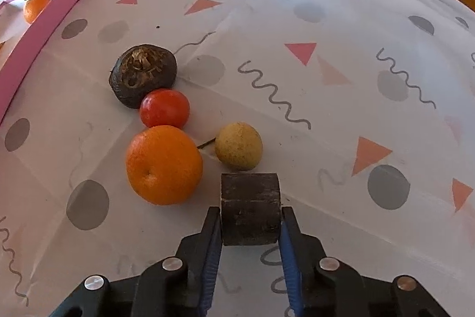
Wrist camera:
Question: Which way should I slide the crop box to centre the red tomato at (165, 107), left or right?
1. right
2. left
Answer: 2

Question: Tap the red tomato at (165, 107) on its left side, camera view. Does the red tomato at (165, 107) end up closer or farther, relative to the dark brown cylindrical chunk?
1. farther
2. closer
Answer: 2

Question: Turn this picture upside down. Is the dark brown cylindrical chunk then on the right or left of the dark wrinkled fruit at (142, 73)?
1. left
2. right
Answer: 1

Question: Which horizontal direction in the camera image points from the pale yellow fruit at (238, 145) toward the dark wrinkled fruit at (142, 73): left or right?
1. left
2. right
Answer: 1

